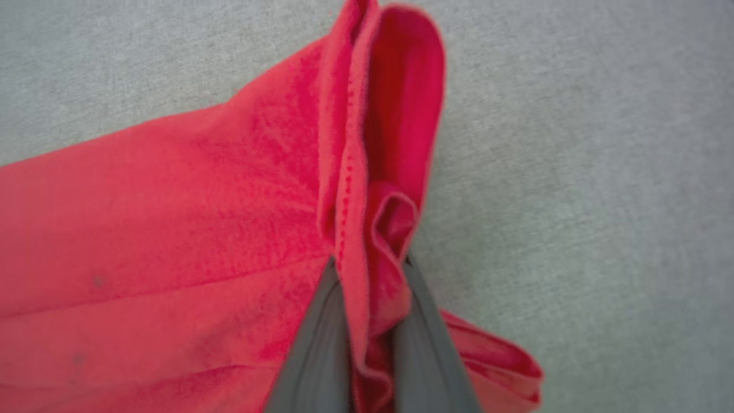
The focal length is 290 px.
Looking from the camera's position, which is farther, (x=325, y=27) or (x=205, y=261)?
(x=325, y=27)

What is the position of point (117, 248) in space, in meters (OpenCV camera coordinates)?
(-0.106, 0.018, 0.119)

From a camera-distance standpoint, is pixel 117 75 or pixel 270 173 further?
pixel 117 75

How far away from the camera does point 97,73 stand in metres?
0.147

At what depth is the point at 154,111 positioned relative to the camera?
5.38 inches

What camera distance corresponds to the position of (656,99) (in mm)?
122

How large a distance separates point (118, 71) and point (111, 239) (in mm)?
92

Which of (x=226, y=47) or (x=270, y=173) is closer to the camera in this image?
(x=270, y=173)

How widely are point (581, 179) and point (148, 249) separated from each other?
7.21 inches

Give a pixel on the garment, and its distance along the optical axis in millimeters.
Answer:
(169,231), 117 millimeters

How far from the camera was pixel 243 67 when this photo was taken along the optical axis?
0.455ft

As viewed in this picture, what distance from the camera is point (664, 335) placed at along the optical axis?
4.12 inches

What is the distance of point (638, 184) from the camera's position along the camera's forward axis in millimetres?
116

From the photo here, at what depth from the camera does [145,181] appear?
0.123m

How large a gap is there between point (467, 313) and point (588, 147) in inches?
3.44

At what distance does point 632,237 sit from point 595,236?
0.015m

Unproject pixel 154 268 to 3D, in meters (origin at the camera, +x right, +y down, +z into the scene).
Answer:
(-0.087, 0.026, 0.116)

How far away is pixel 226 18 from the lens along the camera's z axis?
148 millimetres
